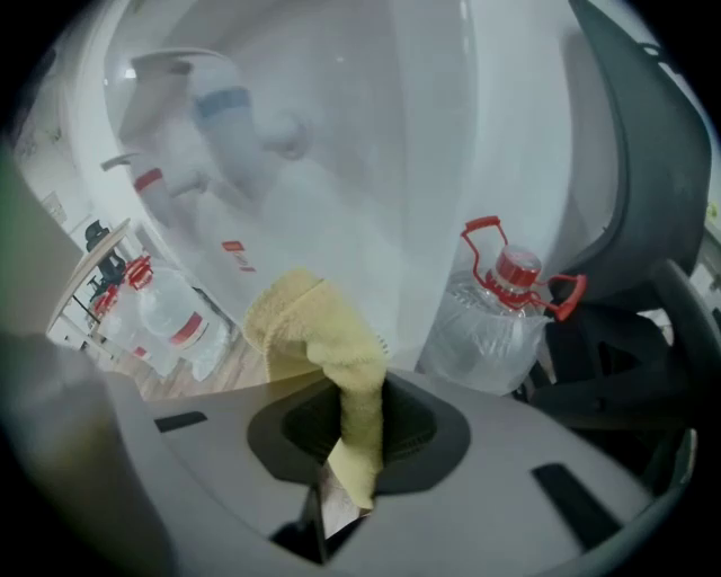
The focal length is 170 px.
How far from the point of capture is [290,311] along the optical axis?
0.272 ft

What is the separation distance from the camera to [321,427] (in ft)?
0.241

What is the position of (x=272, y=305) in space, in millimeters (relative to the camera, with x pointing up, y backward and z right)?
(-11, -88, -50)

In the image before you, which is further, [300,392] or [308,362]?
[308,362]

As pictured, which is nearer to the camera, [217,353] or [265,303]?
[265,303]

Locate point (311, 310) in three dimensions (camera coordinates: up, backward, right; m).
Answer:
(-0.013, -0.084, -0.026)

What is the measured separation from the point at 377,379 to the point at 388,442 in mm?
49

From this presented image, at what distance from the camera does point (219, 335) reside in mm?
655

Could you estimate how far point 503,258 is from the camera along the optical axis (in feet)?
0.577

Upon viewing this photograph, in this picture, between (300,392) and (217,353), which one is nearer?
(300,392)

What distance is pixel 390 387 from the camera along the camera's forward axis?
0.083 metres

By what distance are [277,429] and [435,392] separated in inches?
2.63

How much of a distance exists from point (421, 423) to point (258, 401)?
0.231 feet

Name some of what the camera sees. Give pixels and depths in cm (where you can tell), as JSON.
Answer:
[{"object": "yellow cloth", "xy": [321, 338], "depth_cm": 8.3}, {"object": "white water dispenser", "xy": [338, 168]}, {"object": "spare water bottle", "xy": [496, 317]}]

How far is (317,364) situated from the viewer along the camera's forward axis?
8.8 cm

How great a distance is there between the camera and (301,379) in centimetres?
8.2

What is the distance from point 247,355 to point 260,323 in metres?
0.790

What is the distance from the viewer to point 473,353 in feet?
0.691
